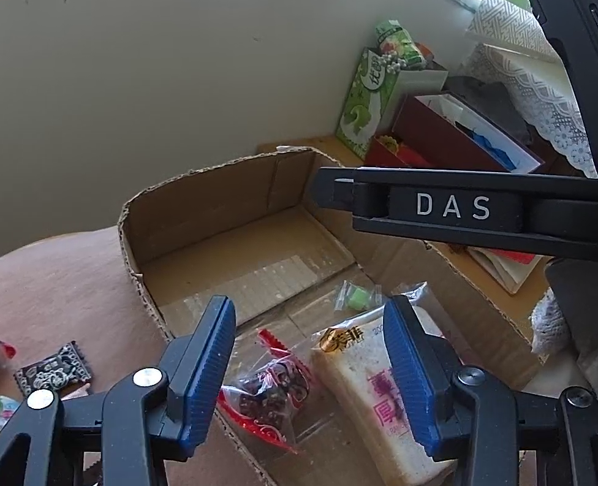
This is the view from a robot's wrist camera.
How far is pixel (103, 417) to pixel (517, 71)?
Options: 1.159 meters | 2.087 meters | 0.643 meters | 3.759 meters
1.159 meters

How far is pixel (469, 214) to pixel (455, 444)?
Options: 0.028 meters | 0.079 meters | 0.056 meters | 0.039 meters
0.056 meters

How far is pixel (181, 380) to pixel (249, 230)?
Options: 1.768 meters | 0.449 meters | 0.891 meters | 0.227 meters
0.227 meters

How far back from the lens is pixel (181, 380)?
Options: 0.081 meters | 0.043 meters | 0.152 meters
0.081 meters

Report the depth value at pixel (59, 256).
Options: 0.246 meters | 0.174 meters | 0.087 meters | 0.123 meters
0.246 meters

